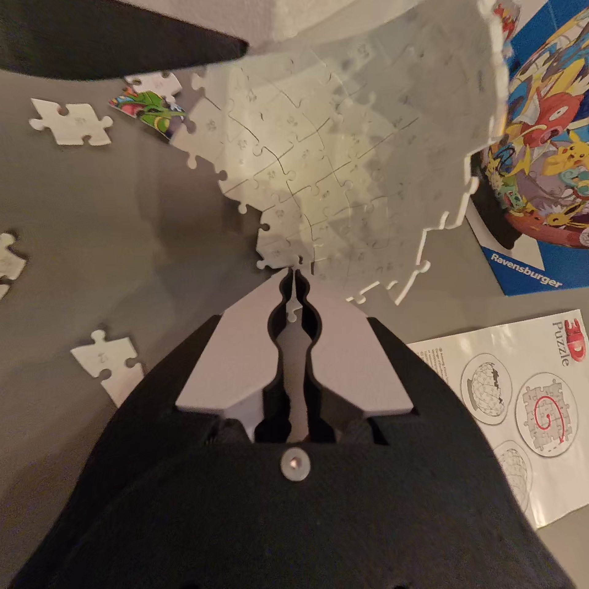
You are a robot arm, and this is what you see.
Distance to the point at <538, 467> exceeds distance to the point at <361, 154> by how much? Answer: 5.2 cm.
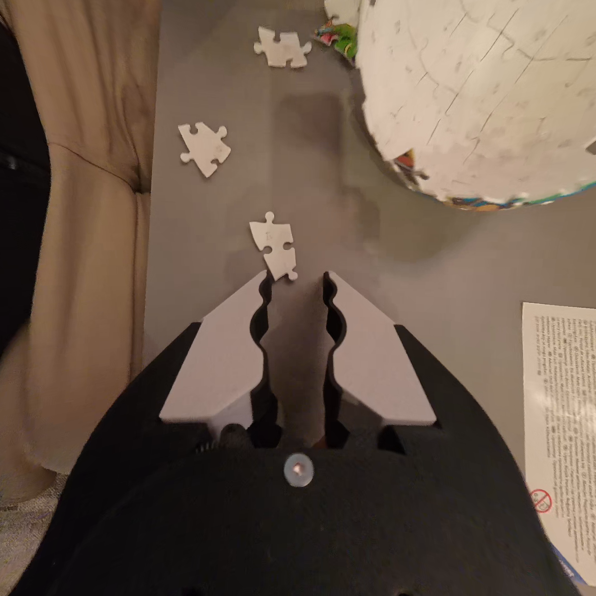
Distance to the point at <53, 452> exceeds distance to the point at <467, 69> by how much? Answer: 2.4 cm.
